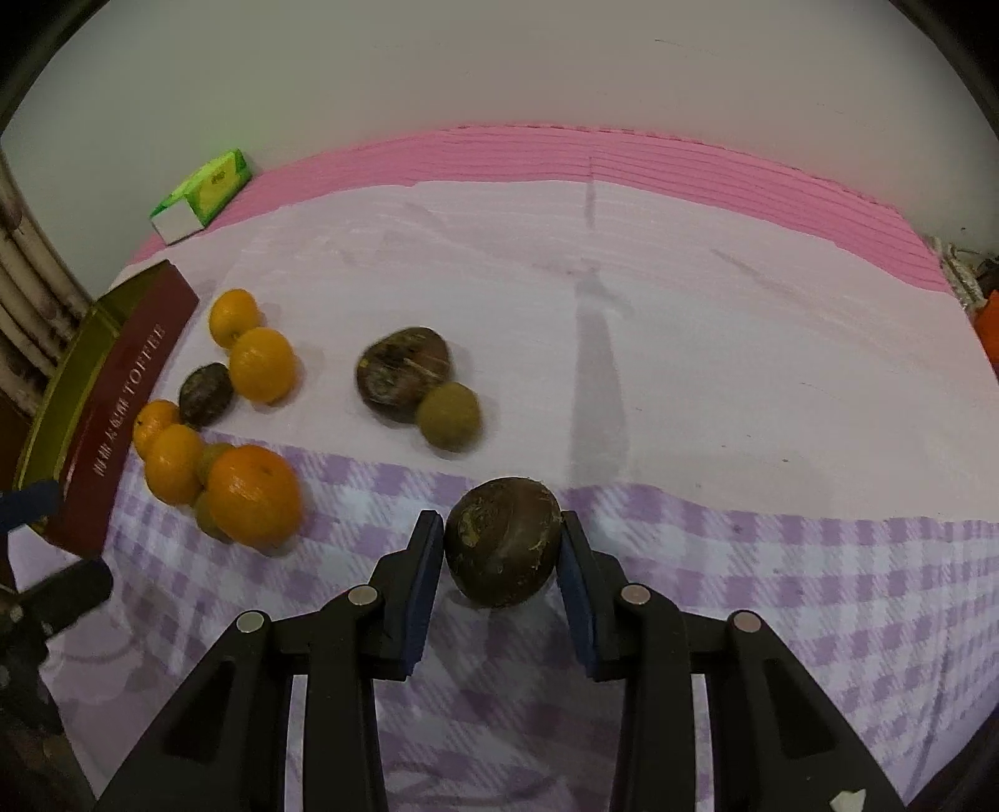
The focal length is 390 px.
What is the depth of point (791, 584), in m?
0.110
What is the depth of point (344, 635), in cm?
6.3
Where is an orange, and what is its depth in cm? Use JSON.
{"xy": [255, 497], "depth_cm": 11.6}
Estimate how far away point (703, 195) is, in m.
0.238
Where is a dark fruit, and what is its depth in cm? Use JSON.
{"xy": [504, 528], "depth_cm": 10.4}
